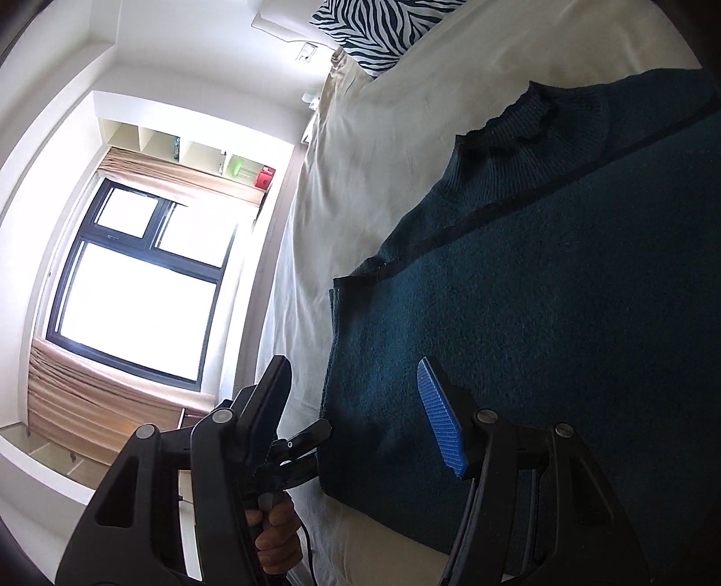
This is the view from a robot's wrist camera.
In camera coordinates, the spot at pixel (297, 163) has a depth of 1.769 m.
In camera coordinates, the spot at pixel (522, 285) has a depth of 0.143 m.
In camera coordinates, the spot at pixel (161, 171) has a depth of 1.984 m.
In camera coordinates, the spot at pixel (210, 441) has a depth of 0.062 m.
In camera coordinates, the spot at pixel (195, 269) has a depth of 2.321 m.
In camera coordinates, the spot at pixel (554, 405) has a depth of 0.099 m.
